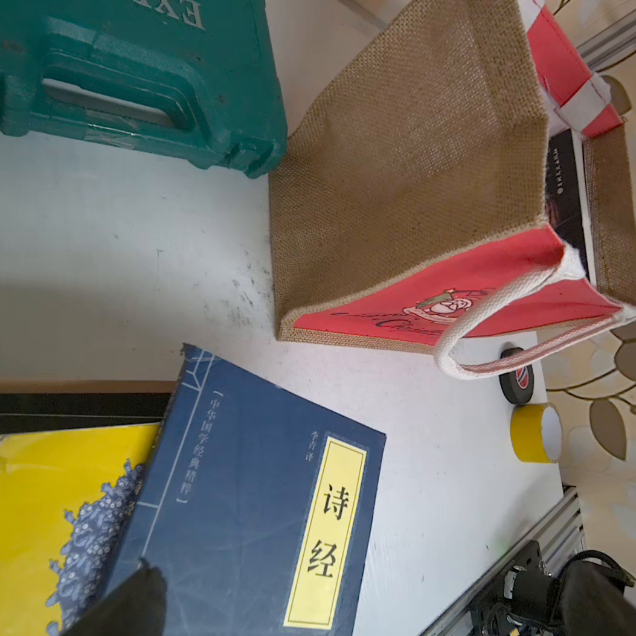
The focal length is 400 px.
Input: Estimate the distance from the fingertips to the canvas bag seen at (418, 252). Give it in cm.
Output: 21.4 cm.
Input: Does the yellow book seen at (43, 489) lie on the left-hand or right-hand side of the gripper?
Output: Left.
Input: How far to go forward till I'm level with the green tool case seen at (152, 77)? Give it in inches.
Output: 10.5 in.
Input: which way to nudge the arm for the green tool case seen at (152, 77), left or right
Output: Left.
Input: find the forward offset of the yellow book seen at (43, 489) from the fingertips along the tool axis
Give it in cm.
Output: 5.1 cm.
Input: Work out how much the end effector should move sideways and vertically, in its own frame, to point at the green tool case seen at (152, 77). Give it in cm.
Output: Left 14.6 cm, then up 12.6 cm.
